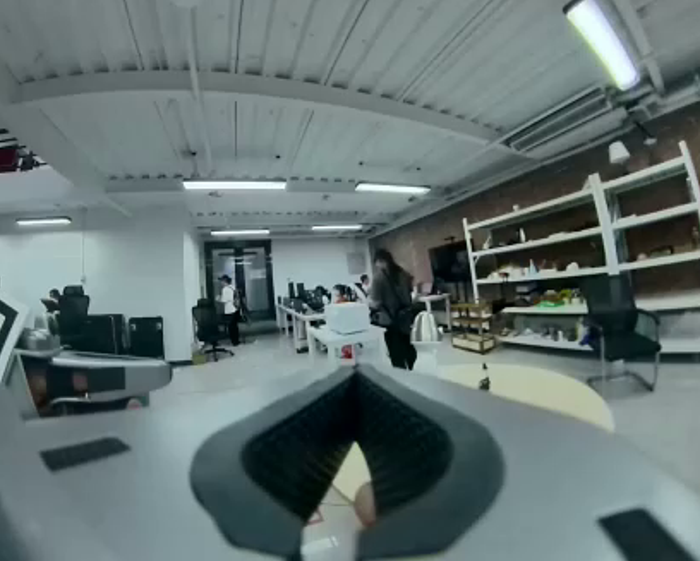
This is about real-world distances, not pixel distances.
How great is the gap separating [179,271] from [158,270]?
0.36m

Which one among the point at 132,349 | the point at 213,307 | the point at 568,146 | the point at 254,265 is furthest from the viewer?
the point at 254,265

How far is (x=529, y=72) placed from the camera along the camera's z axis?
1555mm

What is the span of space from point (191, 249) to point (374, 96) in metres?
4.47

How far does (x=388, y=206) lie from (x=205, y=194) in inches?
147.15

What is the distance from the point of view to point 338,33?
1.24m

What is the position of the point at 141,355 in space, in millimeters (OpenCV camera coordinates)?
(-3339, 1334, 3572)

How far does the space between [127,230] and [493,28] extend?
5.65 m

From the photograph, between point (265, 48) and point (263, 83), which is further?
point (263, 83)

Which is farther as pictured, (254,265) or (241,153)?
(254,265)

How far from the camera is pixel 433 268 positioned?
491.7 centimetres

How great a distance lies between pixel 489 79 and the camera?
1.71m

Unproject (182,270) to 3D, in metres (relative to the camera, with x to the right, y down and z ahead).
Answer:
(-2.908, -0.100, 4.096)

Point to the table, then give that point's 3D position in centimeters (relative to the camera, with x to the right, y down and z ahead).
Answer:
(548,392), at (74.1, 45.2, 82.6)

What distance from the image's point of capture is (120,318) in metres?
3.51

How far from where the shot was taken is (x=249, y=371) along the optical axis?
379.3 cm

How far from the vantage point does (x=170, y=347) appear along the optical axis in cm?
393.0

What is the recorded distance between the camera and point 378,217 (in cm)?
587.6
